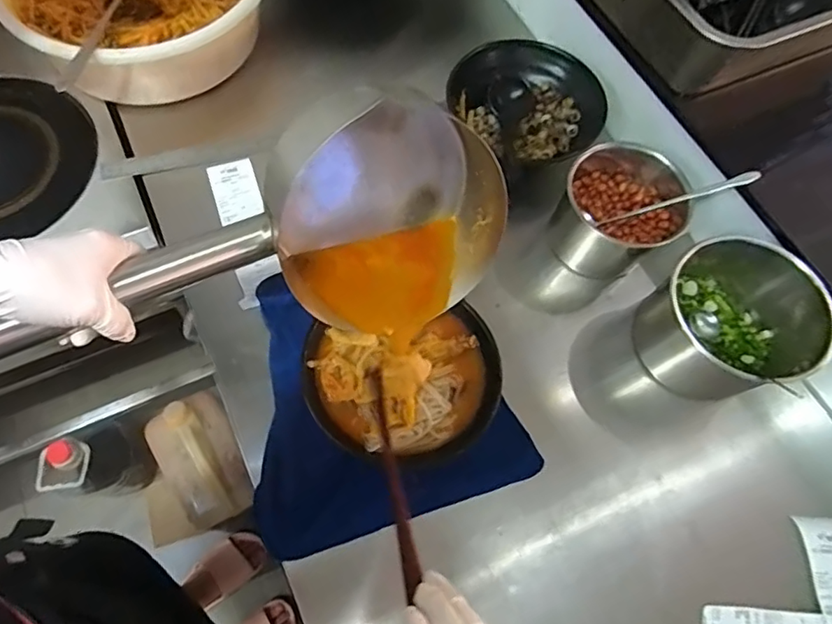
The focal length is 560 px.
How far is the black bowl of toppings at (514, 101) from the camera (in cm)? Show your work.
Endpoints: (445, 100), (606, 100)
Physical span ≈ 20.5 cm
Apparent span = 606 - 445 = 161 px
Depth = focal length · physical span / apparent span = 560 · 20.5 / 161 = 71.3 cm
